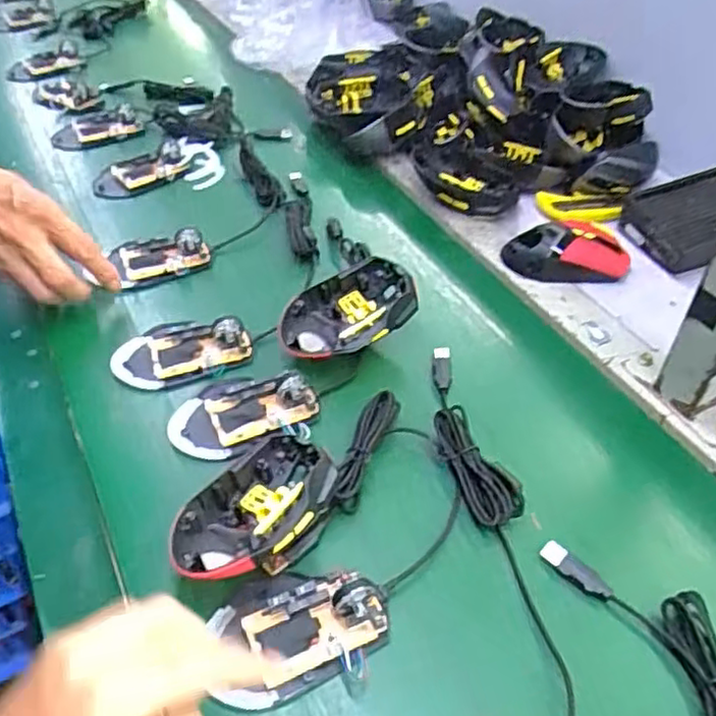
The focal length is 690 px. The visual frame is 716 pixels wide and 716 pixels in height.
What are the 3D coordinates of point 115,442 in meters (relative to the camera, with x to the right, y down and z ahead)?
(-0.182, 0.063, 0.518)

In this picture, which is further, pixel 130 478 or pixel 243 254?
pixel 243 254

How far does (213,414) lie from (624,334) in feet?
1.16

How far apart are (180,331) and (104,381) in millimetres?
75

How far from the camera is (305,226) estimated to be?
70.2 centimetres

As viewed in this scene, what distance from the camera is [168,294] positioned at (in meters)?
0.64

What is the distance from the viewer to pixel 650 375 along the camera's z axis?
56.5 cm

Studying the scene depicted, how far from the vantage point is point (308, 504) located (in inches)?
17.27

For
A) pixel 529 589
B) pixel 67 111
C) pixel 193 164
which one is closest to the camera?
pixel 529 589

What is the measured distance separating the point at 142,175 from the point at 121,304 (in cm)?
20.8

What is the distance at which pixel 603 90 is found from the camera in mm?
772

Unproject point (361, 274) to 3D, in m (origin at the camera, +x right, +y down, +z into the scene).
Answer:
(0.003, -0.071, 0.587)

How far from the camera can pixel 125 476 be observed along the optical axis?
49.5 centimetres

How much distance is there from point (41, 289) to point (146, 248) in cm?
11.8

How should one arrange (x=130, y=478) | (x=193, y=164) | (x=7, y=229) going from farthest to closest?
(x=193, y=164) → (x=7, y=229) → (x=130, y=478)

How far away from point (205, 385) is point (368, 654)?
246 mm

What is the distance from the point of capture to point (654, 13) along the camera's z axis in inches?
57.78

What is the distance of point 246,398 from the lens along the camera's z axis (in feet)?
1.74

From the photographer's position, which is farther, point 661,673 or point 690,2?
point 690,2

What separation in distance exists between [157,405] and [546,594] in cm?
31.5

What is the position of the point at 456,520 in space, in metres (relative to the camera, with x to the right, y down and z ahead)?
(0.066, 0.109, 0.466)

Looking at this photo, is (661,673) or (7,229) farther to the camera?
(7,229)

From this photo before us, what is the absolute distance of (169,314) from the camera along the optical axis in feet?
2.07
